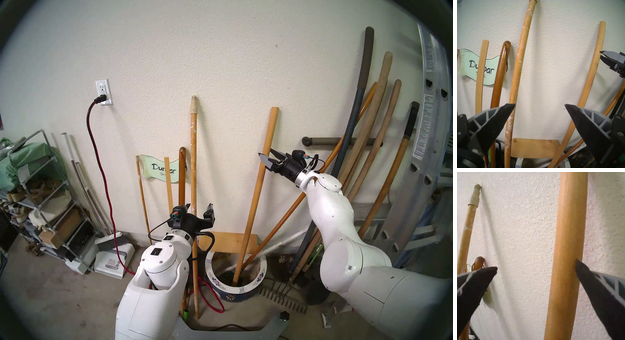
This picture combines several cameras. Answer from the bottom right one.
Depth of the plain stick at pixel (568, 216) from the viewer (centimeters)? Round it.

12 cm.

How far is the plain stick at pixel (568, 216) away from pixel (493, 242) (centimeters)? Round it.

29 cm.

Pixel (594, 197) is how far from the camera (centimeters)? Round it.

15 cm.

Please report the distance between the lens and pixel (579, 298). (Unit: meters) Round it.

0.21 m.

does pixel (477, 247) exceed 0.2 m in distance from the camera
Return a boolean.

True

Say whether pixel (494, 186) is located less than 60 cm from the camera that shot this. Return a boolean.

True

